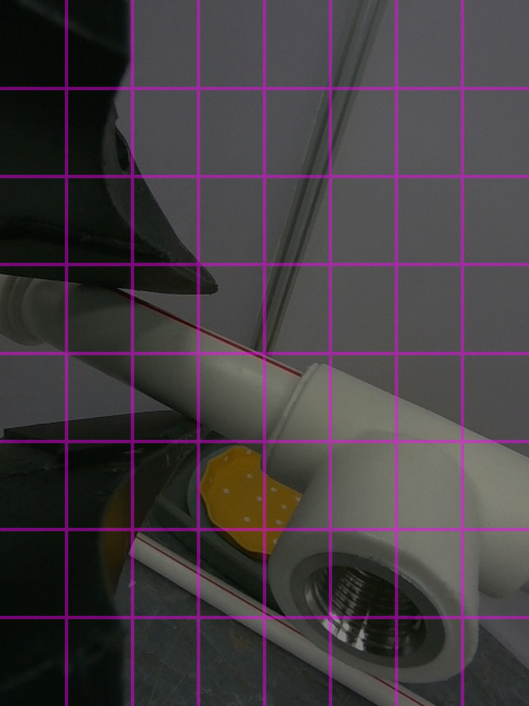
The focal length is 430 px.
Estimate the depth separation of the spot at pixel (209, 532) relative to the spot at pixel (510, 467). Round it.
36 centimetres

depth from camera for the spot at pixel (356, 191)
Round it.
59 centimetres

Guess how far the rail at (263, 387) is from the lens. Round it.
11 centimetres

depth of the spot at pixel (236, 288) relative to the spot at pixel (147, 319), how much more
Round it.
52 centimetres

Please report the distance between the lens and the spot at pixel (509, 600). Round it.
52 centimetres

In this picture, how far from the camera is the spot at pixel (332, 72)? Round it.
55 centimetres

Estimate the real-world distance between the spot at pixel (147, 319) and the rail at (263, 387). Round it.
4 centimetres

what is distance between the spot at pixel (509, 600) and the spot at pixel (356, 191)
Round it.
56 centimetres

